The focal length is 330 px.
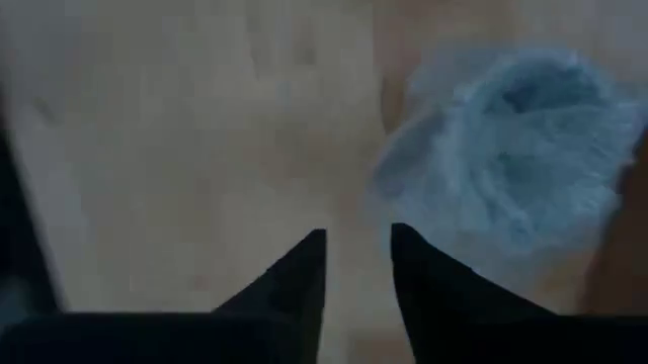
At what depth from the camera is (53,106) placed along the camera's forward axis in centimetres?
20.5

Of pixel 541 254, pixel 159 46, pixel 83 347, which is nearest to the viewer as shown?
pixel 83 347

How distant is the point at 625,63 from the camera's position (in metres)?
0.254

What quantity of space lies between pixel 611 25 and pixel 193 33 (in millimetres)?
304

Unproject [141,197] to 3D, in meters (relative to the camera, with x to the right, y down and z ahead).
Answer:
(-0.125, 0.010, 0.221)

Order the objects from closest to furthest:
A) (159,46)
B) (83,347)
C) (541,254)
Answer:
(83,347) < (159,46) < (541,254)

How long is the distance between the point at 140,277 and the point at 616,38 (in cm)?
39.5

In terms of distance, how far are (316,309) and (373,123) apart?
0.177 meters

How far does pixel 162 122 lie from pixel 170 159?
0.024 m

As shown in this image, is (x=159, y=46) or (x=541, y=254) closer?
(x=159, y=46)

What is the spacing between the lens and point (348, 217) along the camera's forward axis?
243 mm

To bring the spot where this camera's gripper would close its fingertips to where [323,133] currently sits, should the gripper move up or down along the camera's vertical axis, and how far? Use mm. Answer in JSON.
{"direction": "up", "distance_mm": 53}

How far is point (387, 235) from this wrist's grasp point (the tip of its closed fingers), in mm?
146

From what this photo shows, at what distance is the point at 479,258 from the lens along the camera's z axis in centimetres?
26.4

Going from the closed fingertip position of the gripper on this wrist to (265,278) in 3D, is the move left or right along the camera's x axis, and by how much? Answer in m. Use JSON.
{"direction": "left", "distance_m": 0.023}

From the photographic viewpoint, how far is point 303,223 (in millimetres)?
239

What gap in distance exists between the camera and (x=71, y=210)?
0.710 feet

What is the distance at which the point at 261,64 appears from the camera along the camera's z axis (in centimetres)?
21.8

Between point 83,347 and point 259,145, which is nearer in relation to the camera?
point 83,347

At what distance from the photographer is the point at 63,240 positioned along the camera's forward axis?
219 millimetres

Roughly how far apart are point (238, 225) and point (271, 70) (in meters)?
0.110

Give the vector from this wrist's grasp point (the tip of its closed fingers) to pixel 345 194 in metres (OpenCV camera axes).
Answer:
(0.004, -0.010, 0.131)

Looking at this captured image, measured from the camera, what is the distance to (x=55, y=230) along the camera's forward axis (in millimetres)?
217

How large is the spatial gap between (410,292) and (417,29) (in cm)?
20.2

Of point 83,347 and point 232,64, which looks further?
point 232,64

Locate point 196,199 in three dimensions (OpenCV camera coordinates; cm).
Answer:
(-8.9, 1.1, 22.6)

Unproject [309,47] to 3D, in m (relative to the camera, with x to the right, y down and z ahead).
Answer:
(-0.011, -0.092, 0.220)
